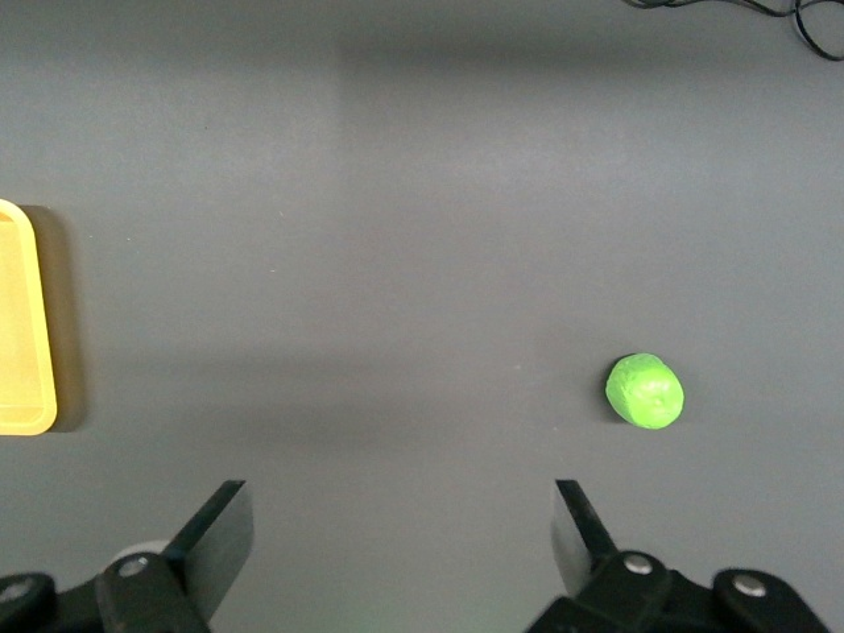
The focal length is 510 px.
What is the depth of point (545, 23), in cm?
51.1
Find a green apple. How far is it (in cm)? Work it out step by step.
Position in the image: (642, 388)
Edges: (616, 364), (673, 421)
Apparent size = √((673 − 616)² + (421 − 364)²) = 81 px
Actual size ≈ 7.9 cm
Distance from the camera = focal length × actual size ÷ apparent size = 510 × 7.9 ÷ 81 = 49.7 cm
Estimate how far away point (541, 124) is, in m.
0.528
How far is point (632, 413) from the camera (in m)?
0.520
